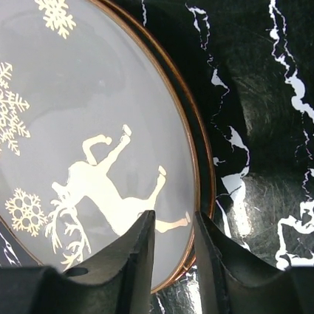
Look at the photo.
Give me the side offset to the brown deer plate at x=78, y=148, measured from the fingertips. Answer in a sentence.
It comes to 2.5 inches to the left.
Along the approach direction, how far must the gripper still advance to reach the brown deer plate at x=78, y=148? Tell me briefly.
Around 2.3 inches to go.
